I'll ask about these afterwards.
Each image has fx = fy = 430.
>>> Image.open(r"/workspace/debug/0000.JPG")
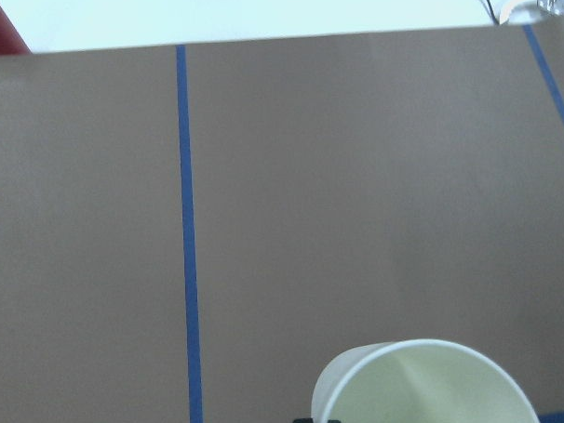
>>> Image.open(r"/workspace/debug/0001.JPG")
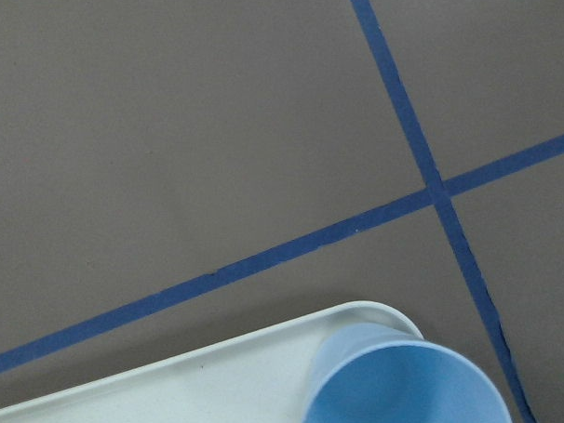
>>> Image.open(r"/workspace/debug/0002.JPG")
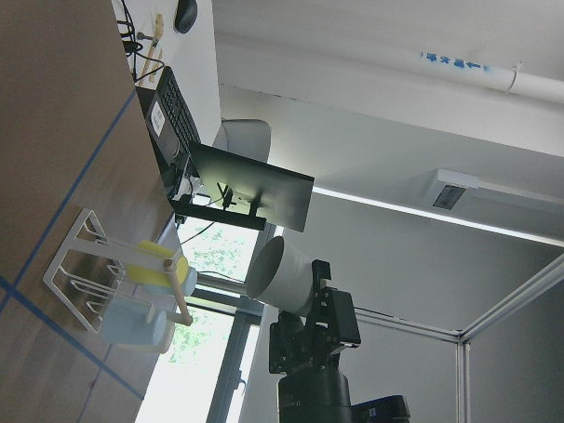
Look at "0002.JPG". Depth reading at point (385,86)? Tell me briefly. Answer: Around 244.5 cm.
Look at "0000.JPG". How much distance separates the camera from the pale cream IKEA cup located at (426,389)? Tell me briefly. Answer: It's roughly 21.9 cm from the lens.
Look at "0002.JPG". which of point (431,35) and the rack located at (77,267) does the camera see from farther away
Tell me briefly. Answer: Looks like point (431,35).
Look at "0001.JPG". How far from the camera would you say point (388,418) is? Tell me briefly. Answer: Its depth is about 23.1 cm.
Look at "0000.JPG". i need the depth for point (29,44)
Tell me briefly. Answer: Close to 61.3 cm.
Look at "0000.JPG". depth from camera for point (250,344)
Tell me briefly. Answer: Somewhere near 36.5 cm.
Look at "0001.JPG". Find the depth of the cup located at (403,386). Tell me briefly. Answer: Estimated at 23.1 cm.
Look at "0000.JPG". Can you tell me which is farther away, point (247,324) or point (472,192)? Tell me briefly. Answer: Looks like point (472,192).
